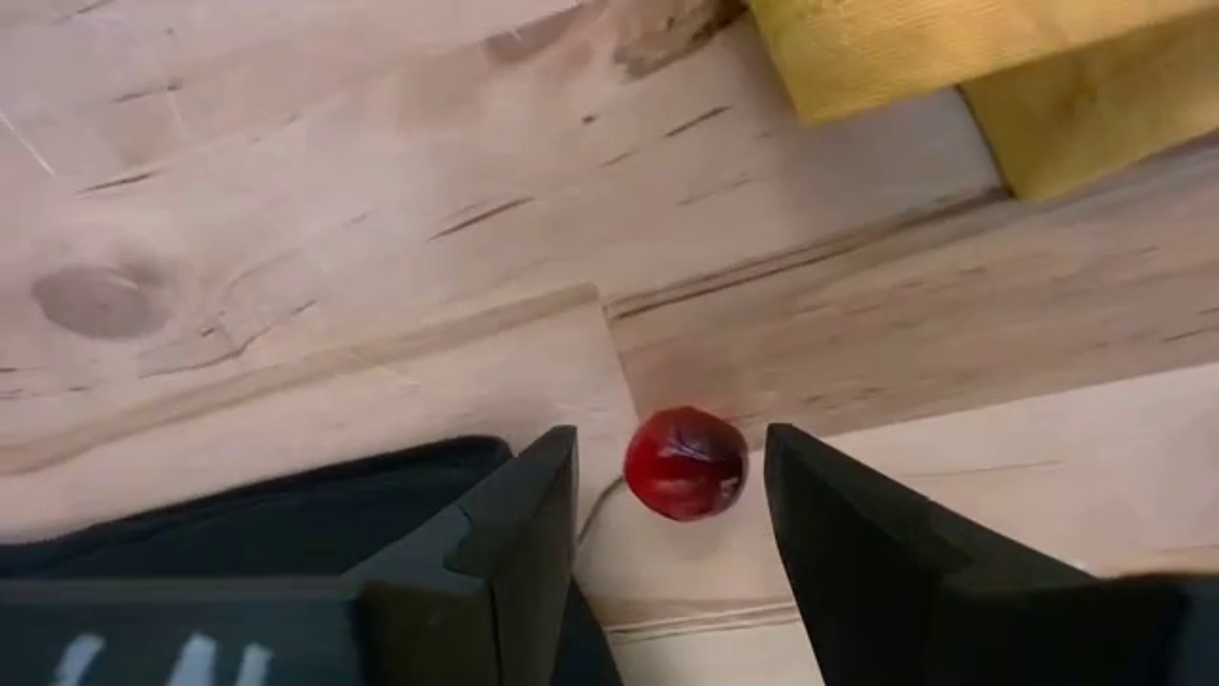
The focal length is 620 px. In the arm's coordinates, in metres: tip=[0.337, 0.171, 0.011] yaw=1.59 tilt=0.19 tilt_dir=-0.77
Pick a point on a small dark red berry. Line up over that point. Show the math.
Small dark red berry: at (684, 464)
Where the gripper would land: (681, 446)
Gap right in the image: about 0.001 m
Gap up in the image: about -0.002 m
Image right, in the arm's axes = (cos(yaw), sin(yaw)) = (cos(1.59), sin(1.59)) = (-0.019, 1.000)
Image up, in the arm's axes = (-sin(yaw), cos(yaw)) = (-1.000, -0.019)
Move = gap right * image right + gap up * image up = 0.001 * (-0.019, 1.000) + (-0.002) * (-1.000, -0.019) = (0.002, 0.001) m
New position = tip + move = (0.337, 0.171) + (0.002, 0.001) = (0.339, 0.172) m
Length of the move = sqrt(0.002^2 + 0.001^2) = 0.002 m
Lined up before the move (within 0.02 m)? 0.002 < 0.02, so yes
